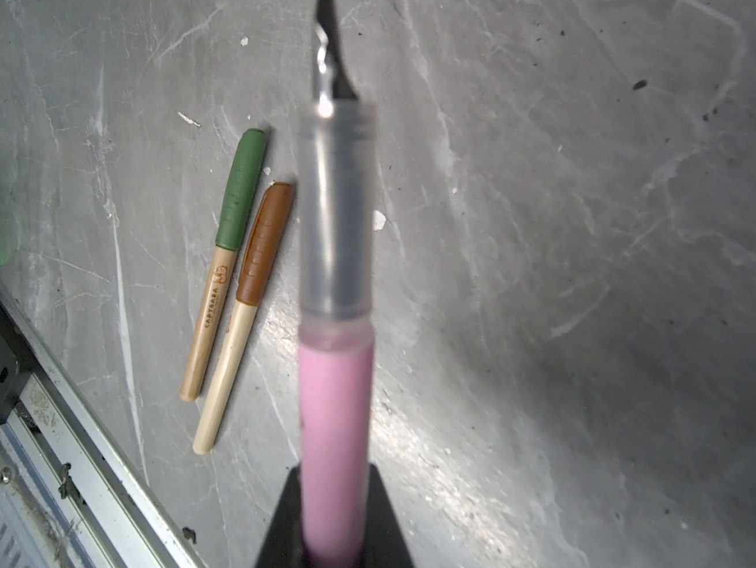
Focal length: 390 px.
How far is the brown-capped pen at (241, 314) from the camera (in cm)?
19.0
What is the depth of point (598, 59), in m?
0.151
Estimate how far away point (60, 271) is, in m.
0.259
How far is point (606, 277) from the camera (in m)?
0.146
